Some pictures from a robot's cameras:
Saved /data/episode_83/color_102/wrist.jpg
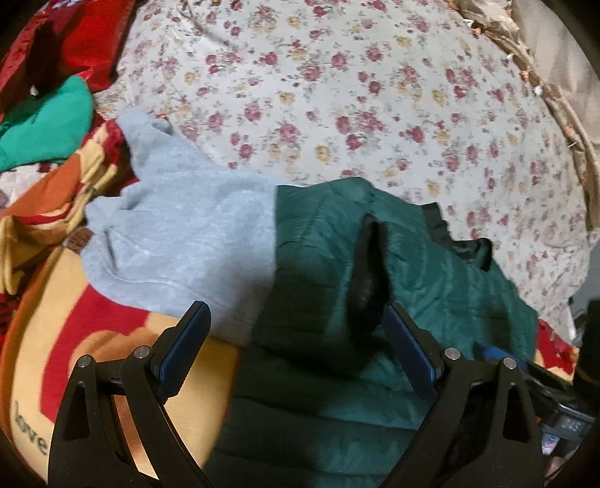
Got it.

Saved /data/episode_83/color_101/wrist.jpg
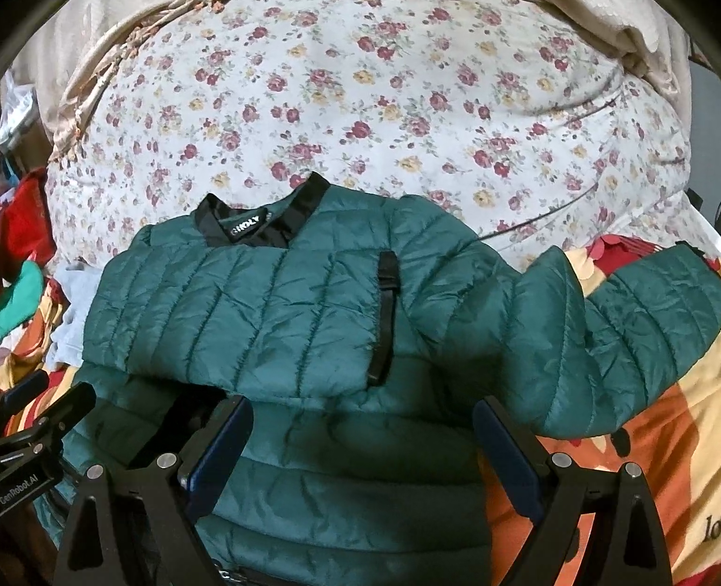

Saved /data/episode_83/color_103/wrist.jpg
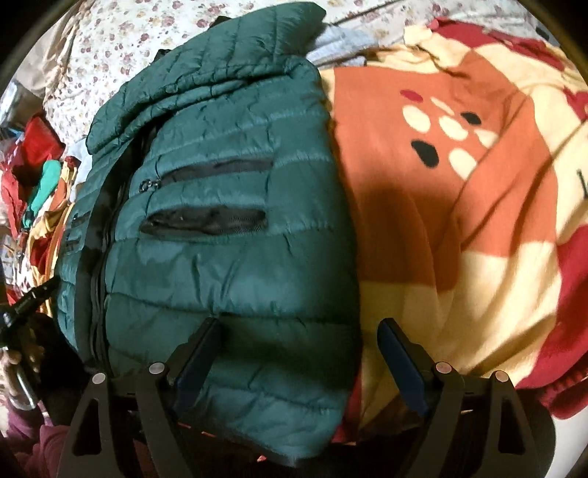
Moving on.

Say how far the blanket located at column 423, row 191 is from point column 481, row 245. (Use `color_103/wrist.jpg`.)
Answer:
Approx. 0.057 m
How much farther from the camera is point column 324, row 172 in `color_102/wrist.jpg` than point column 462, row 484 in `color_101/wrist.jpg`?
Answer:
0.159 m
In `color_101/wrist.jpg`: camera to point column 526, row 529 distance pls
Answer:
Approx. 0.120 m
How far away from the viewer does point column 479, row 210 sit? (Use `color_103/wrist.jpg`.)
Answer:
Approx. 0.120 m
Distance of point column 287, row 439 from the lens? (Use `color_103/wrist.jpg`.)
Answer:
Approx. 0.089 m
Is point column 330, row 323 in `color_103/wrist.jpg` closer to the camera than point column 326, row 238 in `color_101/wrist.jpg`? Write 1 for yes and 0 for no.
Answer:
1
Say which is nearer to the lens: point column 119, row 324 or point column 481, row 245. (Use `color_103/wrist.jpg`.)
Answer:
Point column 481, row 245
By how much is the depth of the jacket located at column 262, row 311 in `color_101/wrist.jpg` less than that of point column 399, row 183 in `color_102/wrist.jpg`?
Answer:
0.066 m
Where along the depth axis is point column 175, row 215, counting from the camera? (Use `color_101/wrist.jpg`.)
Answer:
Approx. 0.369 m
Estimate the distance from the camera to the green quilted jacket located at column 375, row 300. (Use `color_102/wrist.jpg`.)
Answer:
Approx. 0.162 m
